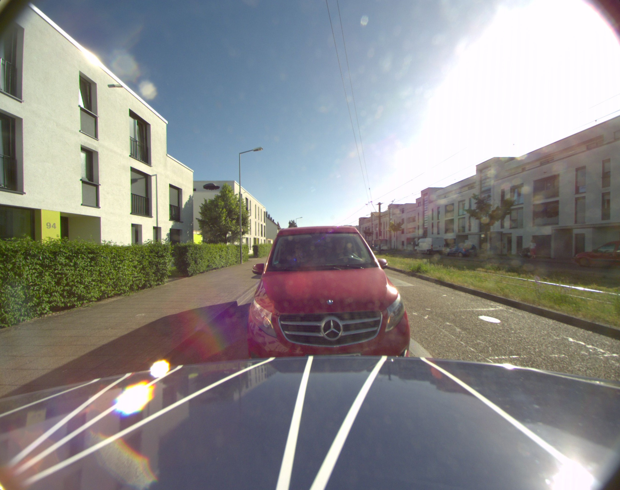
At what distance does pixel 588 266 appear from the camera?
45.9 feet

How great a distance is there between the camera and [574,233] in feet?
68.1

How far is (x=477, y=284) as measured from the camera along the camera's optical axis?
7653 millimetres

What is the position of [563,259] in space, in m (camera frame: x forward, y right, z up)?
(19.23, 22.29, -1.08)

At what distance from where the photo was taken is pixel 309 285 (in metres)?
2.68

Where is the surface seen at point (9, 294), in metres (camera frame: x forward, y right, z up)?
(3.84, -5.33, -0.83)

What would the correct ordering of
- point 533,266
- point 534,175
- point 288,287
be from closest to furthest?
point 288,287 → point 533,266 → point 534,175

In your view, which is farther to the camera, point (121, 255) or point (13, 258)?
point (121, 255)

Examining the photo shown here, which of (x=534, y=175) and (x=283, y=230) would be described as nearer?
(x=534, y=175)

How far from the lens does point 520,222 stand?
26093 millimetres

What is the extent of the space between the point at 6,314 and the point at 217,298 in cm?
371

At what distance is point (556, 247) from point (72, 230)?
111 feet

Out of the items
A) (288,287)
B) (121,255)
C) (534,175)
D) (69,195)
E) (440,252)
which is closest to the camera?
(288,287)

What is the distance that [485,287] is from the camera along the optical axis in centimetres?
680

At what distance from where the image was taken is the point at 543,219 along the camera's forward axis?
77.6ft

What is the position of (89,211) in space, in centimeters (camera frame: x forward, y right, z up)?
(876, -893, 144)

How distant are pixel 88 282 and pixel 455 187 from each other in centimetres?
4784

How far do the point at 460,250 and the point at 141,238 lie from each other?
97.8 feet

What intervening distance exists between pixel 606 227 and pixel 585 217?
505cm

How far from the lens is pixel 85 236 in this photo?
9177 mm

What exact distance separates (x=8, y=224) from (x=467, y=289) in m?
14.7

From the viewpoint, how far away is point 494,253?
26493mm
